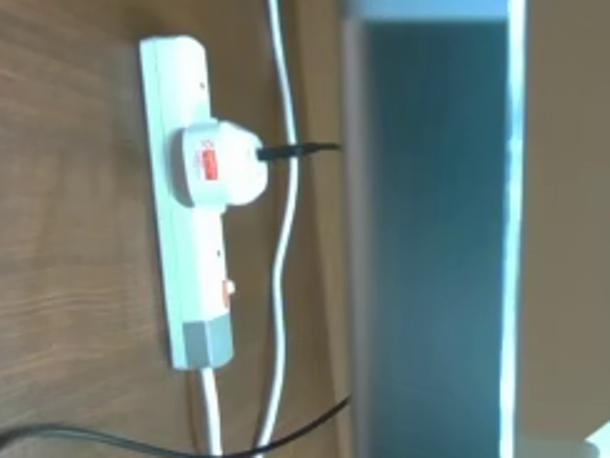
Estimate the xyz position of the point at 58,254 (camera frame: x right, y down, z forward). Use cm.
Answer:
(-11.3, 1.2, 40.7)

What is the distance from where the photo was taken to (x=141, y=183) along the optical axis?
1.638 ft

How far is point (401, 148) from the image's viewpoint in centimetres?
5.0

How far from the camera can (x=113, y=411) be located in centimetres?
44.0

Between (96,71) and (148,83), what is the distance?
5.5 centimetres

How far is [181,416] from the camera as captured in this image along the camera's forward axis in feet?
1.708

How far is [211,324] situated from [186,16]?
0.720 feet

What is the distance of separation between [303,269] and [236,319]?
20.9cm

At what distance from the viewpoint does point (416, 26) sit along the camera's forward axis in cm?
4.9

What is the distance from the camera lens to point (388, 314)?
5.2 centimetres

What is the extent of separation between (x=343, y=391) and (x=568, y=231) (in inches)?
12.72

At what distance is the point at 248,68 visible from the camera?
721 millimetres

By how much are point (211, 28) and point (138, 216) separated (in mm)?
208

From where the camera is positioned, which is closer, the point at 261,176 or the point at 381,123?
the point at 381,123

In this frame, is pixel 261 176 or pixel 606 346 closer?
pixel 261 176

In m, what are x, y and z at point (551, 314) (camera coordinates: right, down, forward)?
(0.267, 0.092, 0.850)

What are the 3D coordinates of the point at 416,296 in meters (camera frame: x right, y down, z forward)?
(0.007, 0.004, 0.052)

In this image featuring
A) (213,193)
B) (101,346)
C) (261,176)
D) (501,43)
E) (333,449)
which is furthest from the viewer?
(333,449)

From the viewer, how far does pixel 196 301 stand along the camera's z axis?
0.511 m

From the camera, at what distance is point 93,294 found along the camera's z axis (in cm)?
43.3

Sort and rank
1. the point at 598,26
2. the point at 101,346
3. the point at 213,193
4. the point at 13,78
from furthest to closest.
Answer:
1. the point at 598,26
2. the point at 213,193
3. the point at 101,346
4. the point at 13,78

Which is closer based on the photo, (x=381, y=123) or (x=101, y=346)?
(x=381, y=123)
